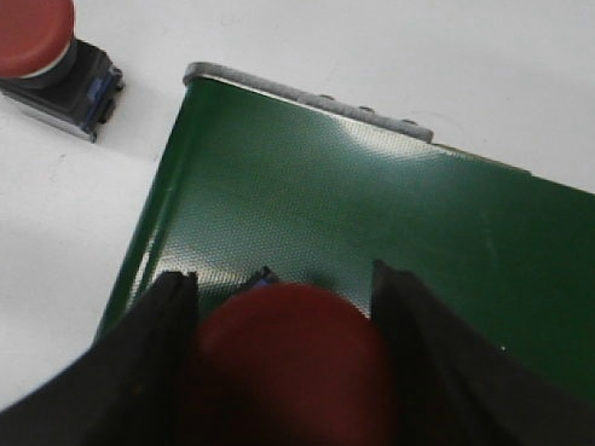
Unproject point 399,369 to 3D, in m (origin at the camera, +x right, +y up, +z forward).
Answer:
(0.018, -0.026, 0.110)

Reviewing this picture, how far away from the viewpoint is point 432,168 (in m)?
0.183

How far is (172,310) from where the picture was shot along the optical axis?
0.106 m

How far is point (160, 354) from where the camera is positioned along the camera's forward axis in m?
0.096

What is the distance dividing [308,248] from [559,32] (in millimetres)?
180

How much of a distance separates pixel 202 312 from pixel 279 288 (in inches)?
2.55

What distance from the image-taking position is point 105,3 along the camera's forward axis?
0.842ft

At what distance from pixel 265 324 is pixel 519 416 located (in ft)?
0.151

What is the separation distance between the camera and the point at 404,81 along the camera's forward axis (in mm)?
263

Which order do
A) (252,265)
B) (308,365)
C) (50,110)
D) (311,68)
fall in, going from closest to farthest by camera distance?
(308,365), (252,265), (50,110), (311,68)

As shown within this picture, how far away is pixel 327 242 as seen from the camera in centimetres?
17.7

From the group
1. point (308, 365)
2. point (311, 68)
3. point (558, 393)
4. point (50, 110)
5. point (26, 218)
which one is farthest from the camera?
point (311, 68)

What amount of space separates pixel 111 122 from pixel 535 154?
0.185 metres

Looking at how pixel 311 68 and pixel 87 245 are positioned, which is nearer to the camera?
pixel 87 245

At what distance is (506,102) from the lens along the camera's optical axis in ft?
0.873

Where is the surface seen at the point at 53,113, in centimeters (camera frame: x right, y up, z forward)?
(-9.0, 4.1, 21.5)

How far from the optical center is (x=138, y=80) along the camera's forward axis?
252 mm

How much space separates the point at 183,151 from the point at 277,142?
0.095 ft

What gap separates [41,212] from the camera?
240 mm

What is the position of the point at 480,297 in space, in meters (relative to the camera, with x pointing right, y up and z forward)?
(0.053, -0.022, 0.178)

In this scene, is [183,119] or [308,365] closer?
[308,365]

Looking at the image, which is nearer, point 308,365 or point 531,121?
point 308,365
